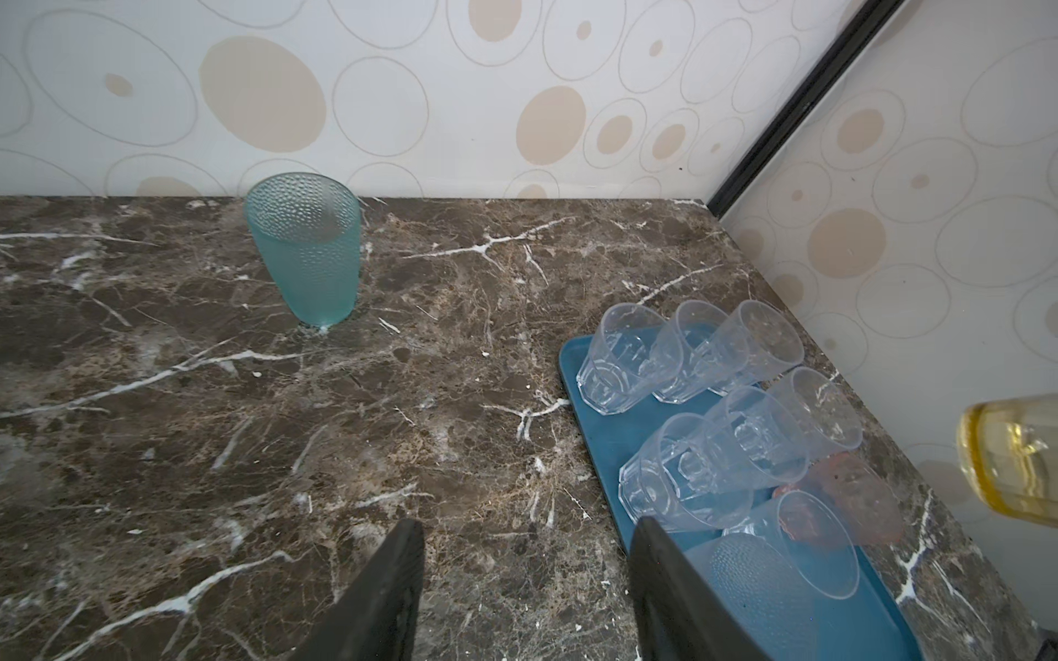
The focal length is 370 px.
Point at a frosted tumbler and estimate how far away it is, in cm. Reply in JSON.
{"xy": [303, 212], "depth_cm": 31.9}
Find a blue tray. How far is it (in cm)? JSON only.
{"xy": [865, 632], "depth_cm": 35.6}
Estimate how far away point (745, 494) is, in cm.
29.9
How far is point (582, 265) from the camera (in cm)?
52.9
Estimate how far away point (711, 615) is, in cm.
6.5
